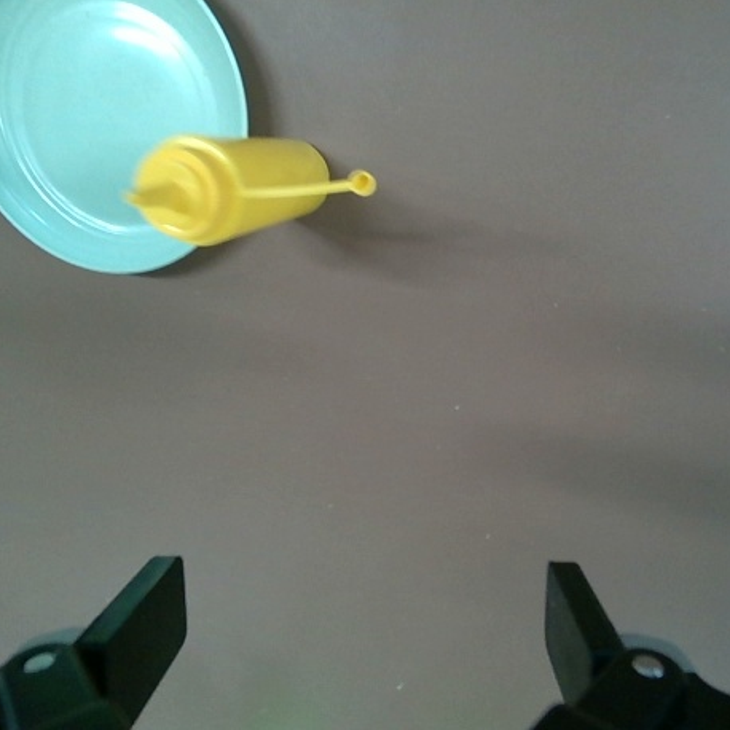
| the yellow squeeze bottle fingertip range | 6.8in |
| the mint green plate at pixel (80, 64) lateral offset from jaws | 7.8in to the left |
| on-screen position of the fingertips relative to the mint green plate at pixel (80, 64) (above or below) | below |
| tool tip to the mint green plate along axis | 10.0in |
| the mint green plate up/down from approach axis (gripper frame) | 8.4in up |
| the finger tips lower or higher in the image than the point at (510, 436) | lower |
